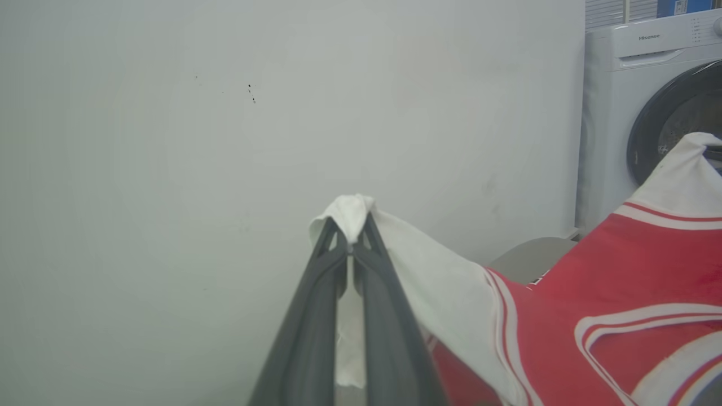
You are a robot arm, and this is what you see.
- direct distance the white Hisense front-loading washing machine near <614, 124>–the surface at <467, 183>: 0.504m
- the white Hisense front-loading washing machine near <614, 124> distance from viewpoint: 0.797m
- depth reading for the surface at <331, 110>: 0.587m
- the surface at <541, 13> distance to camera: 0.705m
- depth of the surface at <467, 183>: 0.762m
- the surface at <418, 35> depth: 0.627m
- depth to the surface at <445, 122>: 0.698m
- the surface at <241, 222> distance to camera: 0.562m
